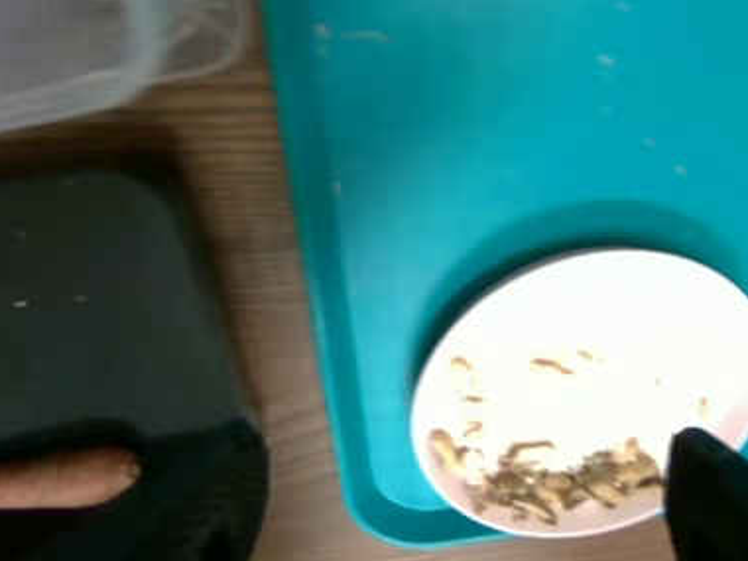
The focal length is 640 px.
How much do the fingers need to go left or right to get in line with the white plate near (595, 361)? (in mm) Answer in JSON. Use signs: + is right.

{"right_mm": 65}

Left or right of the claw is the black tray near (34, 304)? Answer in JSON.

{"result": "left"}

find the forward offset of the white plate from the fingertips along the gripper's pointing direction
(in mm) Answer in JSON.

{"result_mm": 195}

